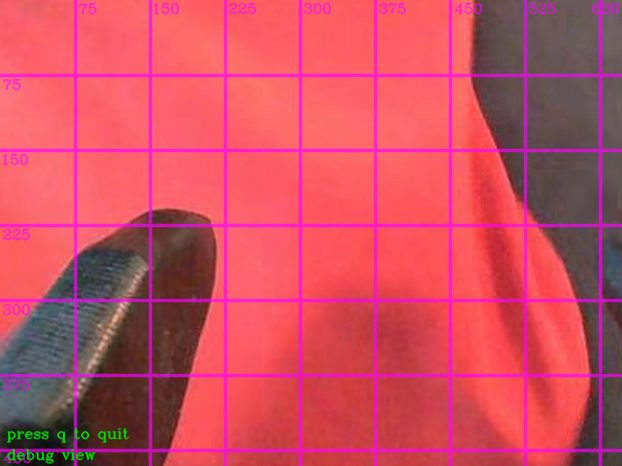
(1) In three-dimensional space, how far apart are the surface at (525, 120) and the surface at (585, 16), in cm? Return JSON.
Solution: {"estimate_cm": 6.2}
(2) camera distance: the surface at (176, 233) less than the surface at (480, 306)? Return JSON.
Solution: {"estimate": true}
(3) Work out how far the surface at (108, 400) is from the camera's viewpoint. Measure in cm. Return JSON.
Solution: {"estimate_cm": 6.7}
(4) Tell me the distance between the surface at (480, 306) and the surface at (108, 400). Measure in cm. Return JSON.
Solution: {"estimate_cm": 14.9}
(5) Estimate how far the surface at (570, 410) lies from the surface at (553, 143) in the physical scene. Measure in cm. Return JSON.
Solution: {"estimate_cm": 12.1}
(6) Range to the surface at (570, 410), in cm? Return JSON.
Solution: {"estimate_cm": 18.8}
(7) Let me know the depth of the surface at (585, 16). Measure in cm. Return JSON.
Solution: {"estimate_cm": 28.6}
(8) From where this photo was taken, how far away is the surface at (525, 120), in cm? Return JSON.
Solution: {"estimate_cm": 27.6}
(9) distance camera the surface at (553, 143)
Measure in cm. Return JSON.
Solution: {"estimate_cm": 26.5}
